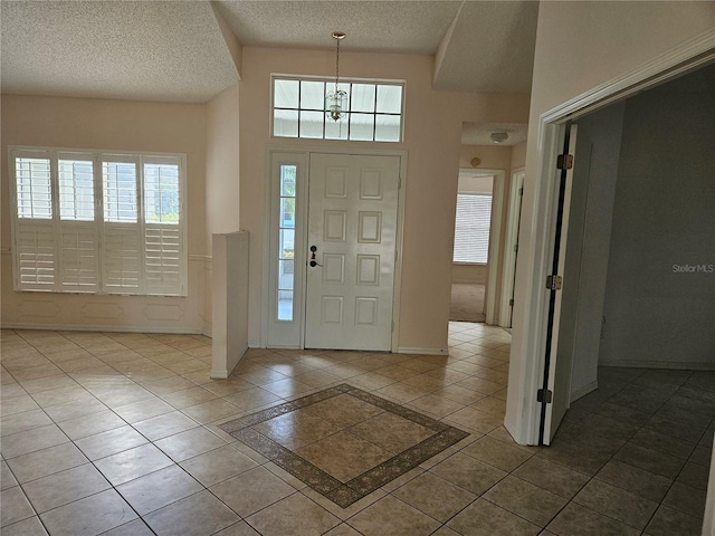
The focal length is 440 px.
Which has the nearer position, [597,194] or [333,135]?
[597,194]

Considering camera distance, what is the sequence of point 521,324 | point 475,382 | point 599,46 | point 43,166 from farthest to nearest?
point 43,166 → point 475,382 → point 521,324 → point 599,46

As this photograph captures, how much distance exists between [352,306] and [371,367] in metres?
0.74

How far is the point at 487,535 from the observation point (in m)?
2.00

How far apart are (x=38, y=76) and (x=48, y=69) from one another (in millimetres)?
260

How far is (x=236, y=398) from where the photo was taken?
3422 mm

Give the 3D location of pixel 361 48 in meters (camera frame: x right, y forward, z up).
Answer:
(0.04, 4.30, 2.16)

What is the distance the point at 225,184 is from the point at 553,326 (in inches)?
139

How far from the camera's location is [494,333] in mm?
5883

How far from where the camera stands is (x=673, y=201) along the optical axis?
4.39m

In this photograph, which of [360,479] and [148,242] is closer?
[360,479]

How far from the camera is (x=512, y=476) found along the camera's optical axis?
8.14 feet

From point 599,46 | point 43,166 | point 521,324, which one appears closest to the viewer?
point 599,46

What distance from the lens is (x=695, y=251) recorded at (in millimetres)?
4438

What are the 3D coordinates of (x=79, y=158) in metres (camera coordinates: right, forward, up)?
(-3.17, 4.99, 1.26)

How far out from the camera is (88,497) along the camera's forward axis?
217 cm

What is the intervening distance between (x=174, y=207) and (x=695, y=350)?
231 inches

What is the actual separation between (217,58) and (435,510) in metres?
4.04

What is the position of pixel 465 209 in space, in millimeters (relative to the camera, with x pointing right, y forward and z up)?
(2519, 10203, 1370)

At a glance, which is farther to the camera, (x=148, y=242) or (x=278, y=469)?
(x=148, y=242)

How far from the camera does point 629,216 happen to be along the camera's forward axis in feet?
14.5

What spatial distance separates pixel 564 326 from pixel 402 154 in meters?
2.41

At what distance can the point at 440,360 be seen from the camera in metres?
4.59
